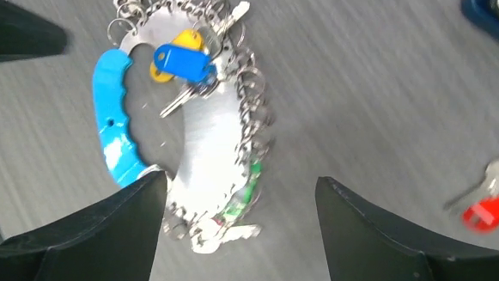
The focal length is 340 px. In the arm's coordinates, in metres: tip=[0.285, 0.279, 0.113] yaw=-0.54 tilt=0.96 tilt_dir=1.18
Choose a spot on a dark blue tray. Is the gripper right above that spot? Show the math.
Dark blue tray: pixel (477, 9)
Going straight down, the gripper lands at: (267, 177)
Offset right in the picture ~ 0.132 m
Offset up in the picture ~ 0.104 m
Picture right, in the arm's axes = (cos(yaw), sin(yaw)) = (cos(-0.54), sin(-0.54)) = (0.858, -0.514)
Picture up, in the arm's axes = (-sin(yaw), cos(yaw)) = (0.514, 0.858)
Move = offset right * picture right + offset up * picture up = 0.132 * (0.858, -0.514) + 0.104 * (0.514, 0.858) = (0.167, 0.021) m
New position = tip + move = (0.285, 0.279) + (0.167, 0.021) = (0.452, 0.300) m
Length of the move = sqrt(0.167**2 + 0.021**2) = 0.168 m
Lined up (within 0.02 m)? 0.168 >= 0.02, so no
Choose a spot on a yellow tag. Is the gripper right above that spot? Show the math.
Yellow tag: pixel (189, 39)
Going straight down, the gripper lands at: (267, 177)
Offset right in the picture ~ -0.058 m
Offset up in the picture ~ 0.101 m
Picture right, in the arm's axes = (cos(yaw), sin(yaw)) = (cos(-0.54), sin(-0.54)) = (0.858, -0.514)
Picture up, in the arm's axes = (-sin(yaw), cos(yaw)) = (0.514, 0.858)
Move = offset right * picture right + offset up * picture up = -0.058 * (0.858, -0.514) + 0.101 * (0.514, 0.858) = (0.002, 0.116) m
New position = tip + move = (0.285, 0.279) + (0.002, 0.116) = (0.287, 0.395) m
Length of the move = sqrt(0.002**2 + 0.116**2) = 0.116 m
Lined up (within 0.02 m)? 0.116 >= 0.02, so no
